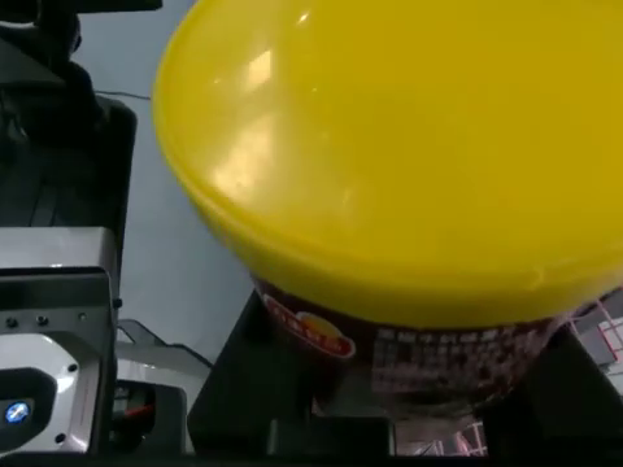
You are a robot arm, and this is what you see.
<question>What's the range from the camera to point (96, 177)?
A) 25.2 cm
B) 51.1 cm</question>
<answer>B</answer>
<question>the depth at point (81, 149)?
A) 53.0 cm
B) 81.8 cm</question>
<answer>A</answer>
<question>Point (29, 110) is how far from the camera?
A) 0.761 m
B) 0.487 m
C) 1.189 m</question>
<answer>B</answer>
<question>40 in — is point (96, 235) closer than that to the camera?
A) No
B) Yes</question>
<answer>B</answer>
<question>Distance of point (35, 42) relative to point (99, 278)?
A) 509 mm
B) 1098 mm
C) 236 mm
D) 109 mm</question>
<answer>C</answer>
